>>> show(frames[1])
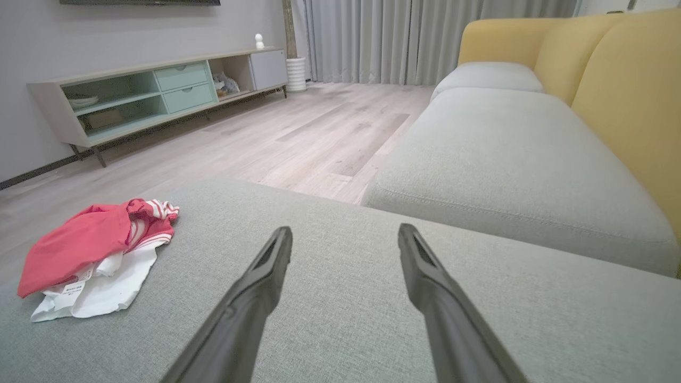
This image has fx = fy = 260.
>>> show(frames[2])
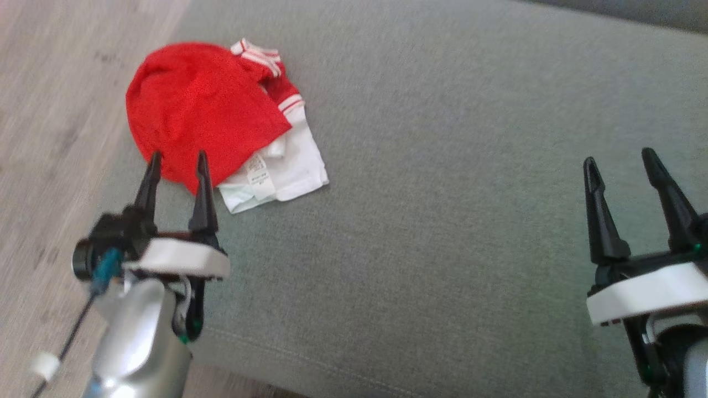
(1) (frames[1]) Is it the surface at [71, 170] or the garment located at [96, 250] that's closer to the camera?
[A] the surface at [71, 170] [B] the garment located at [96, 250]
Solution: B
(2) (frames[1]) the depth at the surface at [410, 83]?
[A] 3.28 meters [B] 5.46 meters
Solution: A
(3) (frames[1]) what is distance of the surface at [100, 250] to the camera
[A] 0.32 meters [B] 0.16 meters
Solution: A
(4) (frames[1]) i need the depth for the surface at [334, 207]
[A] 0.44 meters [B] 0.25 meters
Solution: A
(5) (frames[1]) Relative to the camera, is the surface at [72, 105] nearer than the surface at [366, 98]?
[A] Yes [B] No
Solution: A
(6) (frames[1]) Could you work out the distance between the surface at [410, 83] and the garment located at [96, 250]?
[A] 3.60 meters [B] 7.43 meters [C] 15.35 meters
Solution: A
